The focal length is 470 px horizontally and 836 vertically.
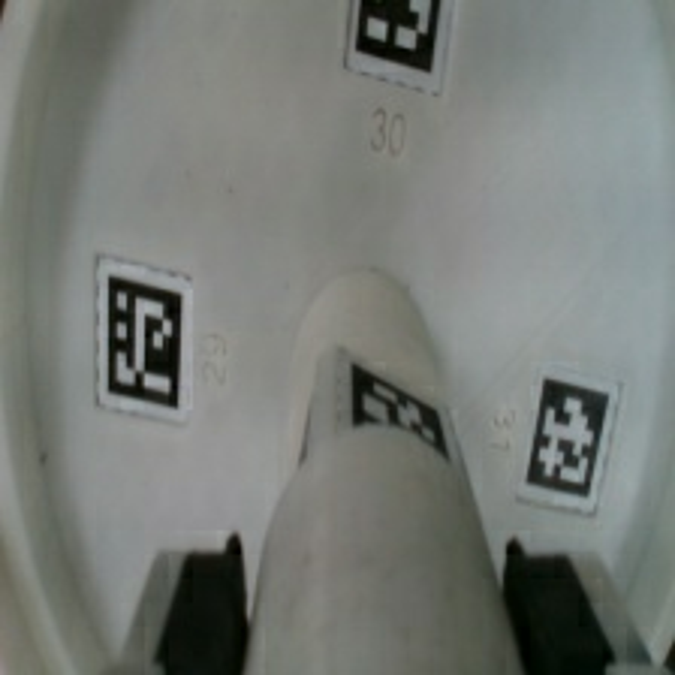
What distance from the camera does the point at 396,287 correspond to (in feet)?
0.427

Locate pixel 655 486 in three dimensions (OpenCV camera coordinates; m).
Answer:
(0.095, 0.026, 0.145)

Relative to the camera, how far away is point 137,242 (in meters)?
0.128

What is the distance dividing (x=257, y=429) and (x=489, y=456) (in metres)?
0.069

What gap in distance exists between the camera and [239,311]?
13.3 centimetres

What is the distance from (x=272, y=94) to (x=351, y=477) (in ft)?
0.234

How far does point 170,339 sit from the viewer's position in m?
0.134

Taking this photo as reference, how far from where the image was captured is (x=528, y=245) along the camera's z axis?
0.131m

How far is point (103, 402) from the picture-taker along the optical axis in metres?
0.137

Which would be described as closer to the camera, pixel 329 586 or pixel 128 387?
pixel 329 586

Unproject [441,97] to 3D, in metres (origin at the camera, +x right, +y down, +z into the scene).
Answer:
(0.026, -0.034, 0.123)

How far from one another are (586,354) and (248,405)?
0.098 meters

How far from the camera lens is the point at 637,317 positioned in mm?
136

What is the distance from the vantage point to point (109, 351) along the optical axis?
0.439ft

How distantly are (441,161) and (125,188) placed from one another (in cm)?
8.3

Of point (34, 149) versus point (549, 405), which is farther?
point (549, 405)

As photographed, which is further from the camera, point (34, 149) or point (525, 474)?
point (525, 474)

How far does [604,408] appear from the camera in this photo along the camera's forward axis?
14.1 centimetres

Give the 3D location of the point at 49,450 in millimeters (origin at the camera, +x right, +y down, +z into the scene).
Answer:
(-84, 19, 137)

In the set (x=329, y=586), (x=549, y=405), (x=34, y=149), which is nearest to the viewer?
(x=329, y=586)

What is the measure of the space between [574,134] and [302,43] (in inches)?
2.84

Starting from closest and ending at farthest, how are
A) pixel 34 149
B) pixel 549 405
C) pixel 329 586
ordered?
pixel 329 586 < pixel 34 149 < pixel 549 405

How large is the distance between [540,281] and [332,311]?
0.058 metres
